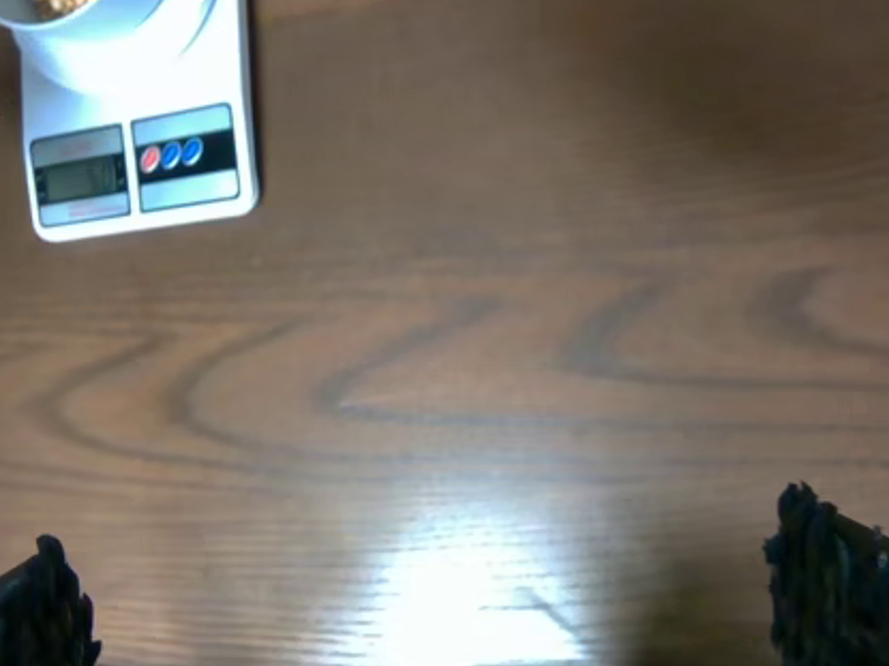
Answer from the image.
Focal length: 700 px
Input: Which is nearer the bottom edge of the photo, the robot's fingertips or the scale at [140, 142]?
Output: The robot's fingertips.
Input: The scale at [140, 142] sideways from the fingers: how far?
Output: Left: 15.8 centimeters.
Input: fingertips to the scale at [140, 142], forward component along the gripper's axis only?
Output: Approximately 34.8 centimeters.
